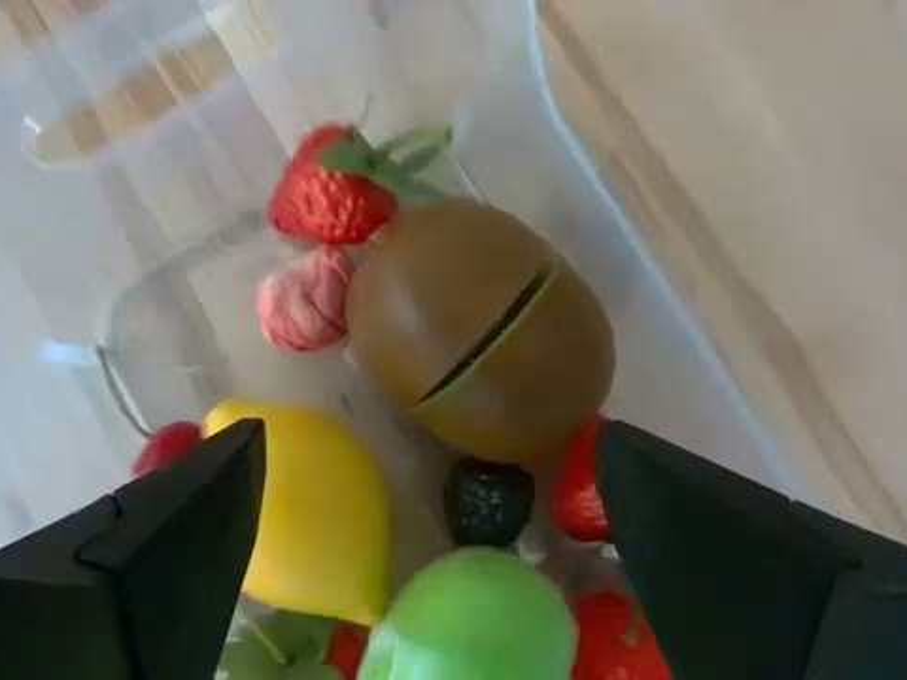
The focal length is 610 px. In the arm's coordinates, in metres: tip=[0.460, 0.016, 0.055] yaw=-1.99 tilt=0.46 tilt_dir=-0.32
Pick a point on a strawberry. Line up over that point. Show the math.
Strawberry: pixel (331, 189)
Going straight down, the gripper lands at: (440, 445)
Offset right in the picture ~ -0.025 m
Offset up in the picture ~ 0.061 m
Picture right, in the arm's axes = (cos(yaw), sin(yaw)) = (cos(-1.99), sin(-1.99)) = (-0.407, -0.913)
Picture up, in the arm's axes = (-sin(yaw), cos(yaw)) = (0.913, -0.407)
Move = offset right * picture right + offset up * picture up = -0.025 * (-0.407, -0.913) + 0.061 * (0.913, -0.407) = (0.066, -0.002) m
New position = tip + move = (0.460, 0.016) + (0.066, -0.002) = (0.526, 0.014) m
Length of the move = sqrt(0.066**2 + (-0.002)**2) = 0.066 m
Already lined up (within 0.02 m)? 0.066 >= 0.02, so no
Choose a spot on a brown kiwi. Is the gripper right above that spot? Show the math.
Brown kiwi: pixel (482, 329)
Going straight down, the gripper lands at: (440, 445)
Offset right in the picture ~ 0.008 m
Offset up in the picture ~ 0.024 m
Picture right, in the arm's axes = (cos(yaw), sin(yaw)) = (cos(-1.99), sin(-1.99)) = (-0.407, -0.913)
Picture up, in the arm's axes = (-sin(yaw), cos(yaw)) = (0.913, -0.407)
Move = offset right * picture right + offset up * picture up = 0.008 * (-0.407, -0.913) + 0.024 * (0.913, -0.407) = (0.019, -0.017) m
New position = tip + move = (0.460, 0.016) + (0.019, -0.017) = (0.479, -0.001) m
Length of the move = sqrt(0.019**2 + (-0.017)**2) = 0.025 m
Lined up (within 0.02 m)? 0.025 >= 0.02, so no
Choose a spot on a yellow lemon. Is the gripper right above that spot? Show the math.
Yellow lemon: pixel (318, 509)
Going straight down, the gripper lands at: (440, 445)
Offset right in the picture ~ -0.027 m
Offset up in the picture ~ -0.013 m
Picture right, in the arm's axes = (cos(yaw), sin(yaw)) = (cos(-1.99), sin(-1.99)) = (-0.407, -0.913)
Picture up, in the arm's axes = (-sin(yaw), cos(yaw)) = (0.913, -0.407)
Move = offset right * picture right + offset up * picture up = -0.027 * (-0.407, -0.913) + (-0.013) * (0.913, -0.407) = (-0.001, 0.030) m
New position = tip + move = (0.460, 0.016) + (-0.001, 0.030) = (0.459, 0.046) m
Length of the move = sqrt((-0.001)**2 + 0.030**2) = 0.030 m
Lined up (within 0.02 m)? 0.030 >= 0.02, so no
